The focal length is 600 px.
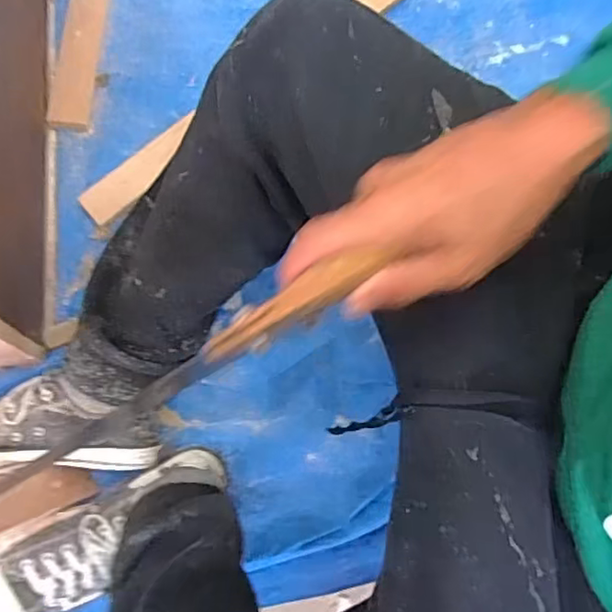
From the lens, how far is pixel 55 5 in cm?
82.9

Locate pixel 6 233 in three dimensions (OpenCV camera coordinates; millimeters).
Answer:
(-371, -90, 711)

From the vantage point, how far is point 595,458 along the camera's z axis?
0.34 m

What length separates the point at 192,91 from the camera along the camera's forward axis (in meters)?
0.82

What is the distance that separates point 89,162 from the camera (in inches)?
30.58

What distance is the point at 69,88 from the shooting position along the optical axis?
79.3 cm

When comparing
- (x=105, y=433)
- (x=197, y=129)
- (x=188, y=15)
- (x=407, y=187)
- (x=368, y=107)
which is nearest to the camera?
(x=407, y=187)

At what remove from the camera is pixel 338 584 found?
0.66 meters

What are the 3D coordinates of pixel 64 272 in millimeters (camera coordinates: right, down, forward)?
(-306, -43, 736)

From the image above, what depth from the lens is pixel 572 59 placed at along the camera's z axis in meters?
0.90

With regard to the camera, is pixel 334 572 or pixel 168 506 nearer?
pixel 168 506

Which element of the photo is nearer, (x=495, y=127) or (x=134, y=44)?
(x=495, y=127)

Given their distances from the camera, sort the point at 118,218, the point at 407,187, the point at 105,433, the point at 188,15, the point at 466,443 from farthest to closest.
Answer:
the point at 188,15, the point at 118,218, the point at 105,433, the point at 466,443, the point at 407,187

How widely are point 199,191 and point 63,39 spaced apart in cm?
45.0

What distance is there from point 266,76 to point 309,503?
0.46 metres

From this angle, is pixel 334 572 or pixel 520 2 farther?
pixel 520 2

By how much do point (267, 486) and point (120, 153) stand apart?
469mm

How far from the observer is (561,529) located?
379mm

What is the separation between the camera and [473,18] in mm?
904

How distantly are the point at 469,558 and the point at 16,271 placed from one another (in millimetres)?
605

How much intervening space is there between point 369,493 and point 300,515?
81mm

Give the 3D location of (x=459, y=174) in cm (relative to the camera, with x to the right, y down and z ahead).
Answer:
(8.0, -7.0, 32.1)

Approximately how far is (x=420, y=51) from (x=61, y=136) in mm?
510
